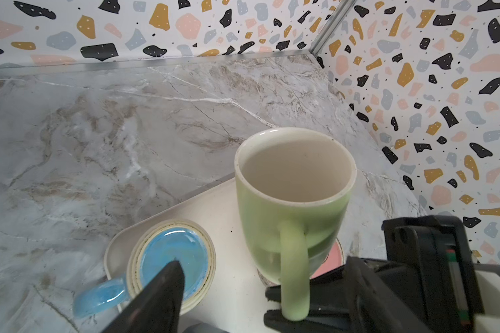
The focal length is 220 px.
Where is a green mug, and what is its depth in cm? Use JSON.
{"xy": [291, 209], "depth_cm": 12.3}
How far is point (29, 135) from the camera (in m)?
0.317
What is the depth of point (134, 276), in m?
0.202
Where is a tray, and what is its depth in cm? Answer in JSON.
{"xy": [223, 202], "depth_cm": 39.3}
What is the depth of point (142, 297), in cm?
7.3
